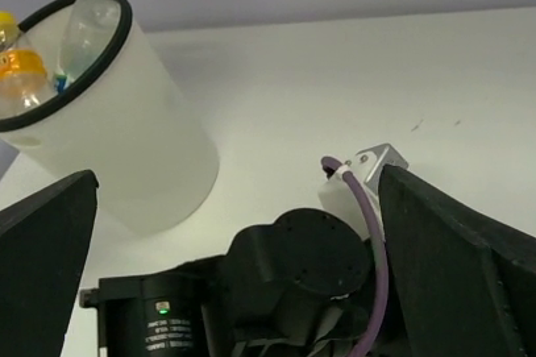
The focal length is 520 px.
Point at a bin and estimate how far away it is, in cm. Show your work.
Pixel: (123, 124)
Edge pixels: (62, 175), (149, 47)
Apparent size = sqrt((149 - 62)^2 + (175 - 47)^2) = 155 px
Physical size: about 16.0 cm
Depth = focal length * physical size / apparent size = 520 * 16.0 / 155 = 53.7 cm
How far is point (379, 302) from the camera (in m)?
0.266
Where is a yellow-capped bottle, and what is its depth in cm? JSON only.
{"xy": [17, 74], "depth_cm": 52.3}
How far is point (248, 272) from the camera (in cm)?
26.2
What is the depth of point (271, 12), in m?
0.805
